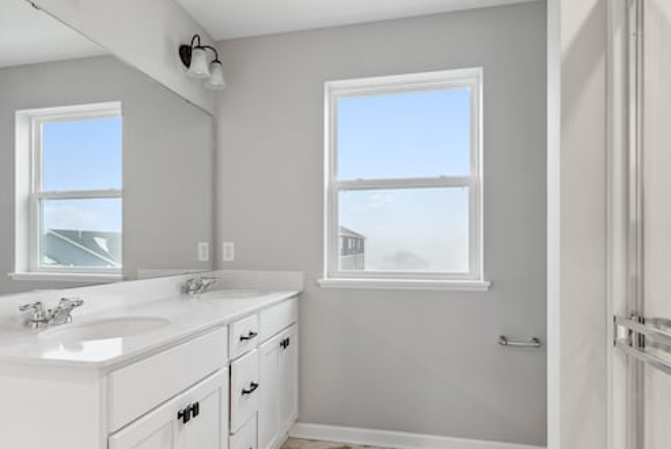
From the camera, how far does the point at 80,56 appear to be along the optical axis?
1.63 m

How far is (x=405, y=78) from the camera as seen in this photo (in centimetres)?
253

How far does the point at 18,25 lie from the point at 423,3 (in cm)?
188

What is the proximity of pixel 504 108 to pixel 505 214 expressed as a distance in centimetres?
56

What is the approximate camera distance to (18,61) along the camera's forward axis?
1395 mm

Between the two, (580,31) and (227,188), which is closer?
(580,31)

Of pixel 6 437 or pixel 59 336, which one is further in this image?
pixel 59 336

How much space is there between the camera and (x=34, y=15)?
143cm

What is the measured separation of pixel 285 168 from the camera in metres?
2.58

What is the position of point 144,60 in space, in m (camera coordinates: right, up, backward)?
(-0.91, 0.77, -2.01)

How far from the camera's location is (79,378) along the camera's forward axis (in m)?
0.96

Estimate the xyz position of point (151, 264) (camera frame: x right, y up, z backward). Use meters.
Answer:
(-0.89, -0.19, -2.00)

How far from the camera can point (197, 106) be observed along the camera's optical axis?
2.48 metres

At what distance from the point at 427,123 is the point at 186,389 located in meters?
1.93

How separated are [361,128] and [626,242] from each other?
5.58ft

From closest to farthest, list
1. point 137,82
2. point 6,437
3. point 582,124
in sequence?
point 6,437 → point 582,124 → point 137,82

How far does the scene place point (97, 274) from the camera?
167 cm

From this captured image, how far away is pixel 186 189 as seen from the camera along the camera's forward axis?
2351 millimetres

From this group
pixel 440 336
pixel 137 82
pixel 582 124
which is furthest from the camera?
pixel 440 336

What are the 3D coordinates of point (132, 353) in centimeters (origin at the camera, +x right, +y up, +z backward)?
(-51, -32, -103)

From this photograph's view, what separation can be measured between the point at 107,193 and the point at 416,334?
1.73 m

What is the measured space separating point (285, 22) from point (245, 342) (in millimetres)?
1831
